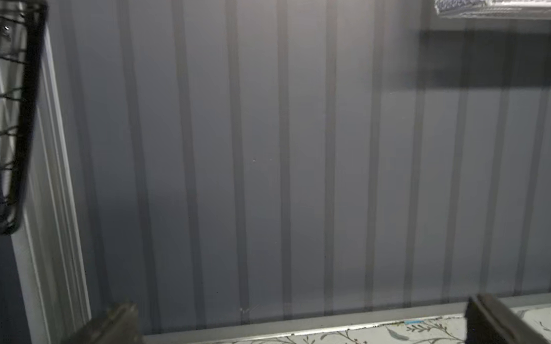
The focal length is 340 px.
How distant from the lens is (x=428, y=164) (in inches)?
16.48

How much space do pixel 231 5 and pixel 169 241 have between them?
267 millimetres

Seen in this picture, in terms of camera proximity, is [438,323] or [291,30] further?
[438,323]

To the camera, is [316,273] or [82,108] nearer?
[82,108]

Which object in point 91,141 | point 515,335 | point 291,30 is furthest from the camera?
point 91,141

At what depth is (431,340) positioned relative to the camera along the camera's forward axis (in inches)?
16.03

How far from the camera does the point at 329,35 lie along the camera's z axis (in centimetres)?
36.1

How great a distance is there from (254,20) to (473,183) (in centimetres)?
33.9

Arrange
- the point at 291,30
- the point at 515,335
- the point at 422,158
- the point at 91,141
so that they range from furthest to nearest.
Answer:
the point at 422,158, the point at 91,141, the point at 291,30, the point at 515,335

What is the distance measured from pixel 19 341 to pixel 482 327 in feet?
1.431

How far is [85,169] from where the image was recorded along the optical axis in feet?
1.287

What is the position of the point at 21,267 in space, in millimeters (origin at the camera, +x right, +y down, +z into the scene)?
(-254, 86, 376)

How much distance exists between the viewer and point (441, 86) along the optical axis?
38.8cm

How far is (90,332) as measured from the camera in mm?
87

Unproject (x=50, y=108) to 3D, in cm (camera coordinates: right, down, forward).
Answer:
(-23.1, -6.5, 36.0)

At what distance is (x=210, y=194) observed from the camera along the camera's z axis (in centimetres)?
41.1

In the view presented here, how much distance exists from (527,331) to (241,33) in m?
0.342

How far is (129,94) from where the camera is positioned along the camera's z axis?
0.369 metres

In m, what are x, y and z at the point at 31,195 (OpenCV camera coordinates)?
(-0.246, 0.019, 0.367)

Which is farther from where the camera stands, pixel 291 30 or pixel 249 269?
pixel 249 269

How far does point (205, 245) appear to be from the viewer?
0.432 metres

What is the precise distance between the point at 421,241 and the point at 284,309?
0.199 meters

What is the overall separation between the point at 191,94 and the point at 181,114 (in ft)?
0.079
